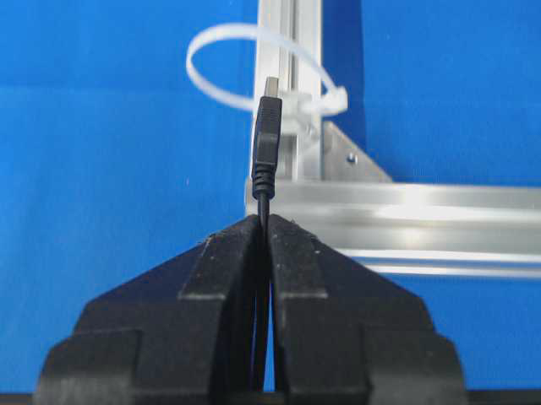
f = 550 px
Question: Camera-to-point 423,157 range? Round it.
Answer: Point 423,157 has a depth from the camera of 0.26 m.

Question: Need to know the nearer one: point 412,322 or point 174,172.
Answer: Checking point 412,322 against point 174,172, the one with less depth is point 412,322.

Question: Could you estimate how far point 518,258 is from the camera? Round it.
Answer: The distance from the camera to point 518,258 is 0.21 m.

Question: nearer the camera? point 205,31 or point 508,239
Answer: Point 205,31 and point 508,239 differ in depth, and the closer of them is point 508,239.

